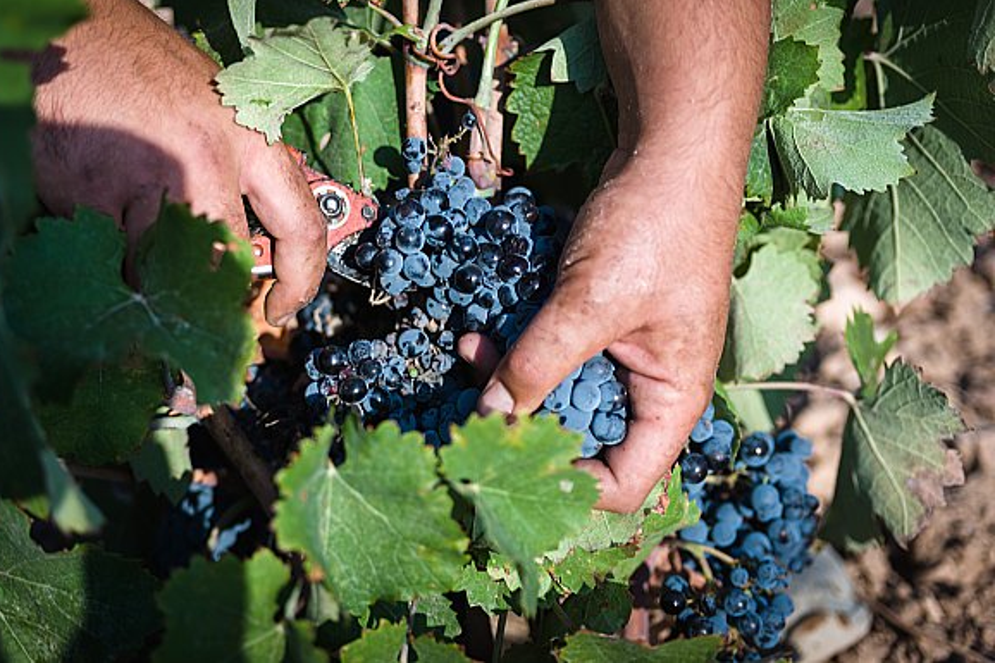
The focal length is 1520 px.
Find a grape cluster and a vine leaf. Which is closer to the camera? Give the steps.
Grape cluster: pixel (448, 300), depth: about 63.2 cm
Vine leaf: pixel (126, 316), depth: about 53.9 cm
Comparison: 53.9 < 63.2
Closer: vine leaf
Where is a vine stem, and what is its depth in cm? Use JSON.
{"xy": [412, 62], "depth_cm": 67.5}
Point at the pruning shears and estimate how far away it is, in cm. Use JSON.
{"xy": [338, 224], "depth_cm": 66.0}
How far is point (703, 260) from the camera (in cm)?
62.5
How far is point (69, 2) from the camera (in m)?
0.452
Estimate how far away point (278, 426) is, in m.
0.701
